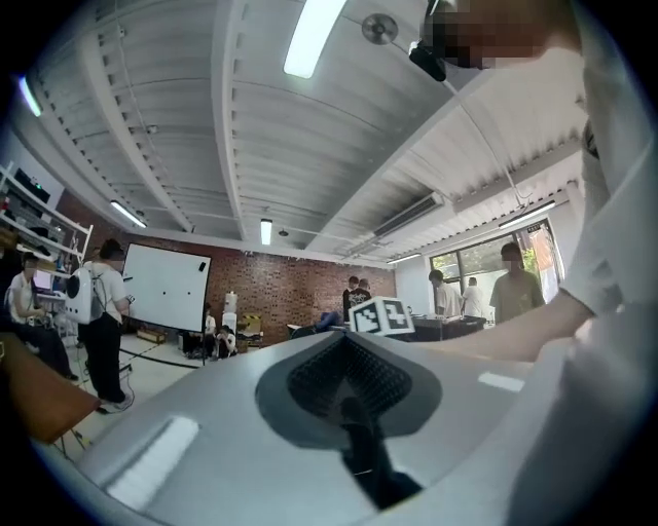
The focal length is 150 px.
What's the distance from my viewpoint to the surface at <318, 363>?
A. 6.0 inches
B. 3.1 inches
B. 3.1 inches
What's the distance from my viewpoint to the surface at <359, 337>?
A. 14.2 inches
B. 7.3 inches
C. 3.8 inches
C. 3.8 inches
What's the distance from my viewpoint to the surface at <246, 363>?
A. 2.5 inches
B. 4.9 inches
A. 2.5 inches
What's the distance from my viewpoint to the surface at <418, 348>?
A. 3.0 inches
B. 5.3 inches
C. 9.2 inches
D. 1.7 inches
A. 3.0 inches
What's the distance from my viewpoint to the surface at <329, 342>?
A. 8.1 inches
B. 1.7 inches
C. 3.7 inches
C. 3.7 inches
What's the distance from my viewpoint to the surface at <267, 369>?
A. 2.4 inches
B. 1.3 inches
A. 2.4 inches
